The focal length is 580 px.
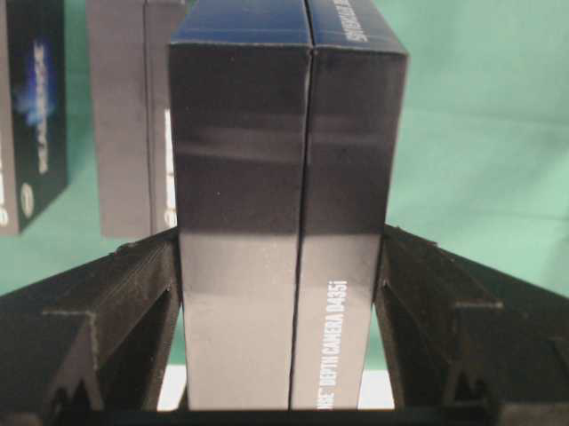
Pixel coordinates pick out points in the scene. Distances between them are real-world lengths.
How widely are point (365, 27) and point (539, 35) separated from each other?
0.315 meters

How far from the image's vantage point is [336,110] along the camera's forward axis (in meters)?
0.126

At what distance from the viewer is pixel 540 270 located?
1.503 feet

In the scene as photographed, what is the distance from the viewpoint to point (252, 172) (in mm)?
134

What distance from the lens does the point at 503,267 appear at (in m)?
0.458

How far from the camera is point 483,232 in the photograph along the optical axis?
1.469 ft

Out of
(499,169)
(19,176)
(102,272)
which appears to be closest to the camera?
(102,272)

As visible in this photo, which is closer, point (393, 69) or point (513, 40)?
point (393, 69)

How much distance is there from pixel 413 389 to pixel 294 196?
51mm

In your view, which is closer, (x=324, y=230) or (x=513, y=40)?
(x=324, y=230)

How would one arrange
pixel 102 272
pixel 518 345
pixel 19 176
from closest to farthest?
pixel 518 345 < pixel 102 272 < pixel 19 176

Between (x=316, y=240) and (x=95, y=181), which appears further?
(x=95, y=181)

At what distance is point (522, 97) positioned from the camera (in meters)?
0.410

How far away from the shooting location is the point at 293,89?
4.84 inches

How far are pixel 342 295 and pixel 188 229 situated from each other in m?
0.044

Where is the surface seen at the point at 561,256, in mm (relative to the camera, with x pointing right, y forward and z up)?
(220, 454, -28)

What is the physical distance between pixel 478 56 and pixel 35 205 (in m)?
0.317

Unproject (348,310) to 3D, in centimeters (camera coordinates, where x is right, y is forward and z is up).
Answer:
(1.8, 15.4, -2.4)

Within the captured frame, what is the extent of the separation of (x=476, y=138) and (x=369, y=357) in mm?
200

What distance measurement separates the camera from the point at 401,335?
0.441ft

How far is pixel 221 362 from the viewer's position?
0.162 metres

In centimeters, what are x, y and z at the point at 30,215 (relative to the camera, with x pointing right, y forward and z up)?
(-16.2, 37.2, 0.4)

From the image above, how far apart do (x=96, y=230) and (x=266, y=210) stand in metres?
0.339
